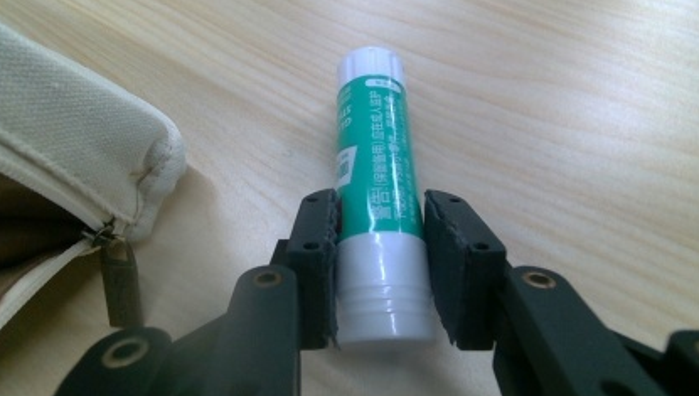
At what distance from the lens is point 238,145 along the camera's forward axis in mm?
139

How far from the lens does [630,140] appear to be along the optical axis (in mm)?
143

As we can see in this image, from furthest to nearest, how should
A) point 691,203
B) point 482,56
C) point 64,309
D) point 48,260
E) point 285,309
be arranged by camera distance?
point 482,56 → point 691,203 → point 64,309 → point 48,260 → point 285,309

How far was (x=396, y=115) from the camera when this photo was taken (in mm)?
107

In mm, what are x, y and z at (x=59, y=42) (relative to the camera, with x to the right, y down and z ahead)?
(-133, -71, 167)

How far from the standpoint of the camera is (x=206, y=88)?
0.15 meters

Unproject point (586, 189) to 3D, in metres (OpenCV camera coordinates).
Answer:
(0.086, -0.003, 0.131)

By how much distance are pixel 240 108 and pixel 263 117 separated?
1.1 cm

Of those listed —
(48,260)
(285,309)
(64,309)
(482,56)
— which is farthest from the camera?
(482,56)

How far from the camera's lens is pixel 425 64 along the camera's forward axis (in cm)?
16.2

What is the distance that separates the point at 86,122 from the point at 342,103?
0.07m

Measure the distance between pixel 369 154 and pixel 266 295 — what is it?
0.155 ft

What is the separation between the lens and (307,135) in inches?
5.57

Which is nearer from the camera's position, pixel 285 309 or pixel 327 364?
pixel 285 309

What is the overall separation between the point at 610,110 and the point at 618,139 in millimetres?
15

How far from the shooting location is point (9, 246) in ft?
0.26

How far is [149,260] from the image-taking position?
0.12 metres

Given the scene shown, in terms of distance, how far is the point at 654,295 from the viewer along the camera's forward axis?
0.11 meters

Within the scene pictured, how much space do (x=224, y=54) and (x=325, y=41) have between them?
46 mm

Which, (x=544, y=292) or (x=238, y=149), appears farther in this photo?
(x=238, y=149)

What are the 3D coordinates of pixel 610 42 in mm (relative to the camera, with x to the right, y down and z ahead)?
(122, -73, 171)

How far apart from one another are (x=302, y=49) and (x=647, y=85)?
15.2cm

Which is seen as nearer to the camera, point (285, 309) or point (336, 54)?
point (285, 309)
